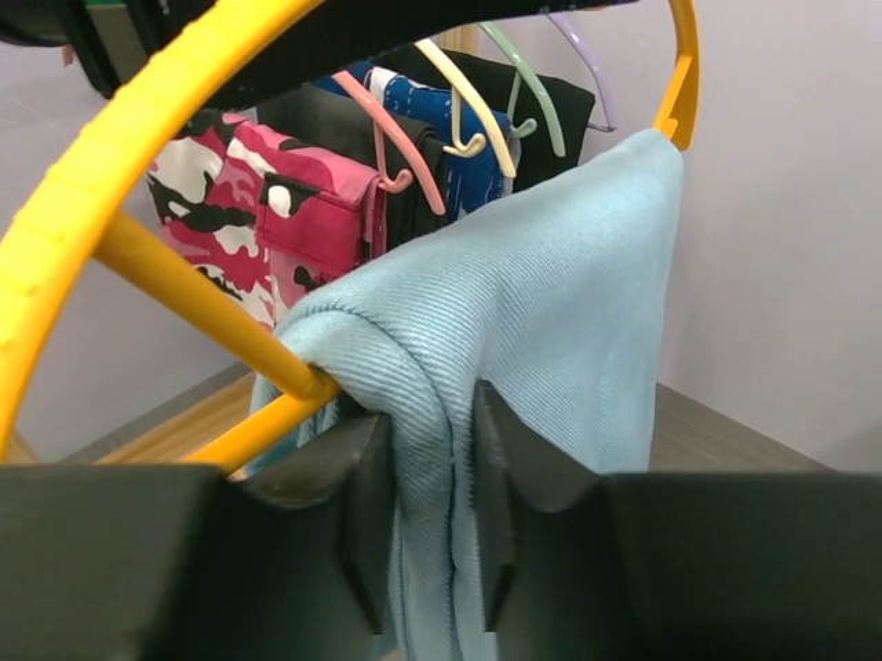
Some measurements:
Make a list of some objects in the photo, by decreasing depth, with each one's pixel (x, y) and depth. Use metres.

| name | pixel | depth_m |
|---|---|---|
| blue patterned garment | [474, 182] | 0.508 |
| black garment | [312, 114] | 0.497 |
| black garment | [573, 103] | 0.467 |
| purple plastic hanger | [572, 37] | 0.459 |
| pink camouflage pants | [272, 218] | 0.447 |
| green plastic hanger | [524, 72] | 0.442 |
| yellow plastic hanger | [75, 215] | 0.056 |

